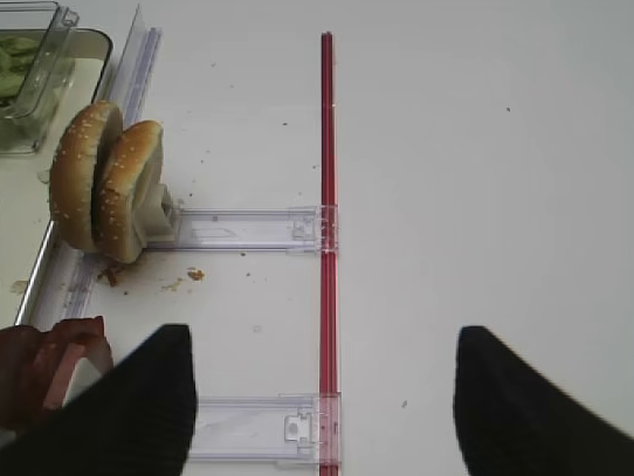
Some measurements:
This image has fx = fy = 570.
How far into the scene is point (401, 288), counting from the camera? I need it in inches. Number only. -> 15.1
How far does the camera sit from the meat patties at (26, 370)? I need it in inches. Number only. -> 11.7
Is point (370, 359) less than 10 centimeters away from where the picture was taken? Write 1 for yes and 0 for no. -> 0
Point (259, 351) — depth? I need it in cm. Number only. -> 35.9
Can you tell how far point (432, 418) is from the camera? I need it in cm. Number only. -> 33.5
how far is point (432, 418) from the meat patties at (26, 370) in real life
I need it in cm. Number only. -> 22.0
